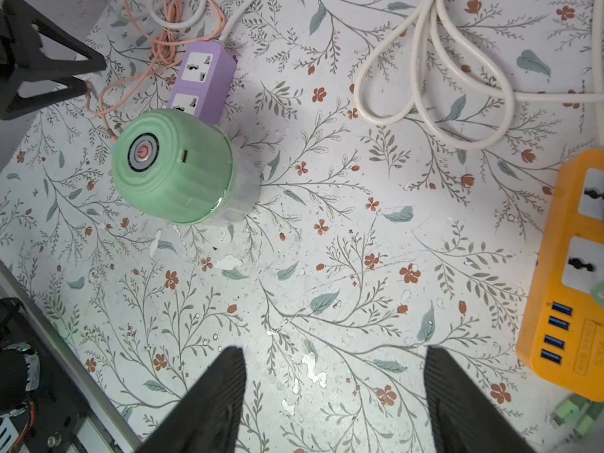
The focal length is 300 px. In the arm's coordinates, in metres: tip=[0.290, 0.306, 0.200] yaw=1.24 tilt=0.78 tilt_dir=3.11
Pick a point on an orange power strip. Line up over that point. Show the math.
Orange power strip: pixel (583, 276)
Going straight down, the gripper lands at: (394, 315)
Offset right in the image: about 0.135 m
Offset up in the image: about 0.031 m
Image right, in the arm's axes = (cos(yaw), sin(yaw)) = (cos(1.24), sin(1.24)) = (0.325, 0.946)
Image up, in the arm's axes = (-sin(yaw), cos(yaw)) = (-0.946, 0.325)
Move = offset right * image right + offset up * image up = 0.135 * (0.325, 0.946) + 0.031 * (-0.946, 0.325) = (0.015, 0.138) m
New position = tip + move = (0.290, 0.306) + (0.015, 0.138) = (0.305, 0.444) m
Length of the move = sqrt(0.015^2 + 0.138^2) = 0.139 m
Lined up already (within 0.02 m)? 0.139 >= 0.02, so no
